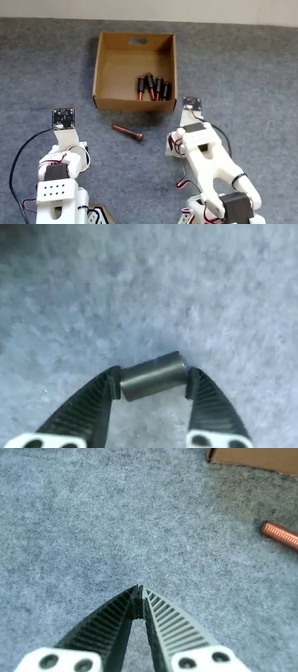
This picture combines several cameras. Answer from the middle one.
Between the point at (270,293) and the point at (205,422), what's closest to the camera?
the point at (205,422)

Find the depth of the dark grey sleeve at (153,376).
approximately 11.2 cm

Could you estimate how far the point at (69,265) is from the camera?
approximately 10.6 cm

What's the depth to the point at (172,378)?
approximately 11.3 cm

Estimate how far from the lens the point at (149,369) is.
approximately 11.4 cm

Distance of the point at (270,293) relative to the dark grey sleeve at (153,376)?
approximately 7.3 cm

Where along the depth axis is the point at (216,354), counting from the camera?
approximately 11.9 cm

